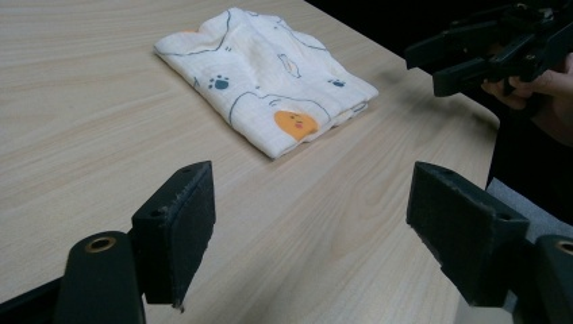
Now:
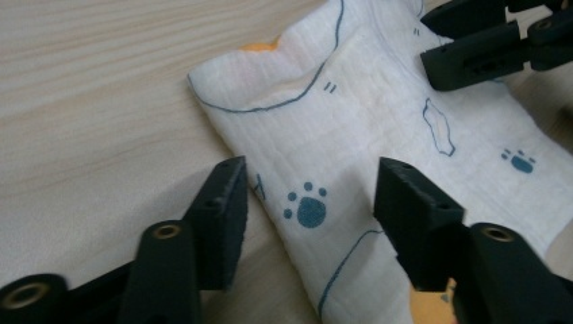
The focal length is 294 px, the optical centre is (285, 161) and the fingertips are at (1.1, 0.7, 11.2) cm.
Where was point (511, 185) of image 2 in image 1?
[332, 90]
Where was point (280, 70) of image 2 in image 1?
[201, 39]
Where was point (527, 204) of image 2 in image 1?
[340, 95]
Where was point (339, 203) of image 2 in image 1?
[235, 82]
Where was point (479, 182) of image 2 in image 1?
[315, 88]
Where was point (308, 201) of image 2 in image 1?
[220, 81]
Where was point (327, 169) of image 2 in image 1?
[229, 72]
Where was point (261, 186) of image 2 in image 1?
[197, 81]
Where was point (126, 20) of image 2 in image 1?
[114, 29]
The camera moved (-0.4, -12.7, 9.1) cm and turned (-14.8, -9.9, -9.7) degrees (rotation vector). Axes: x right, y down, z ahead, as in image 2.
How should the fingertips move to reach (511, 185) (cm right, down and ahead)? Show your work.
In image 1: (332, 90)
Lens distortion: small
Without the rotation = (332, 90) rotated by (14.8, 9.9, 9.7) degrees = (415, 12)
Shift in y = 12 − 185 = -173 px
Pixels from centre = 12 − 161 = -149 px
Depth = (focal length × move down − pixels from centre × move ahead) ÷ shift = (294 × (-12.7) − (-149) × 9.1) ÷ (-173) = (-3733.8 − (-1355.9)) ÷ (-173) = -2377.9 ÷ (-173) = 13.7 cm
Right of the camera ≈ 10.7 cm
Down from the camera ≈ 1.1 cm
From the fingertips = (right, down, depth) − fingertips = (10.7, 1.1, 13.7) − (1.1, 0.7, 11.2) = (9.6, 0.4, 2.5) cm
Is that point where the fingertips would close? no
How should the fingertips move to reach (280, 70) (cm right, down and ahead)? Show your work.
In image 1: (201, 39)
Lens distortion: small
Without the rotation = (201, 39) rotated by (14.8, 9.9, 9.7) degrees = (276, -68)
Shift in y = -68 − 70 = -138 px
Pixels from centre = -68 − 161 = -229 px
Depth = (focal length × move down − pixels from centre × move ahead) ÷ shift = (294 × (-12.7) − (-229) × 9.1) ÷ (-138) = (-3733.8 − (-2083.9)) ÷ (-138) = -1649.9 ÷ (-138) = 12.0 cm
Right of the camera = (x − centre x) × depth ÷ focal length = (280 − 285) × 12.0 ÷ 294 = -0.2 cm
Down from the camera = (y − centre y) × depth ÷ focal length = (70 − 161) × 12.0 ÷ 294 = -3.7 cm
From the fingertips = (right, down, depth) − fingertips = (-0.2, -3.7, 12.0) − (1.1, 0.7, 11.2) = (-1.3, -4.4, 0.8) cm
Is that point where the fingertips would close? no
